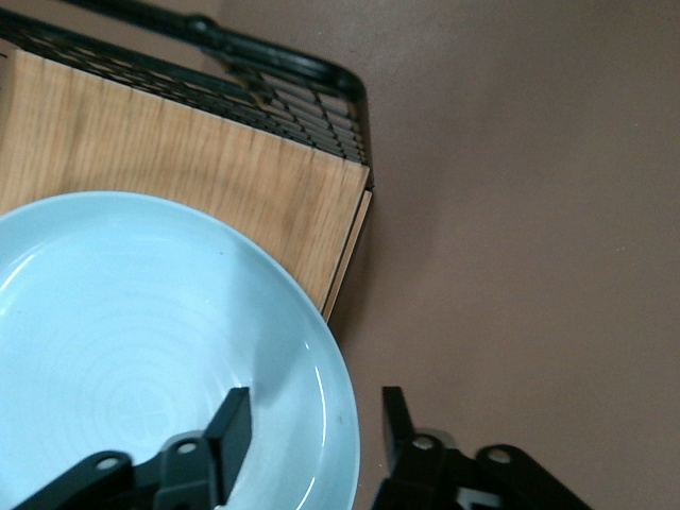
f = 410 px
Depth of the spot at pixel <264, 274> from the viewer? Approximately 14.9 cm
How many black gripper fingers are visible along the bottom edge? Two
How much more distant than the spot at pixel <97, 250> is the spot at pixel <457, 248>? Approximately 15.5 cm
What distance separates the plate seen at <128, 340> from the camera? Approximately 16.5 cm
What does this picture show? A robot gripper's two black fingers are above a light blue plate, next to a wooden board and a black wire mesh rack on a brown surface.
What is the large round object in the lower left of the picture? A plate
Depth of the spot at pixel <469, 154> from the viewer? Approximately 30.5 cm
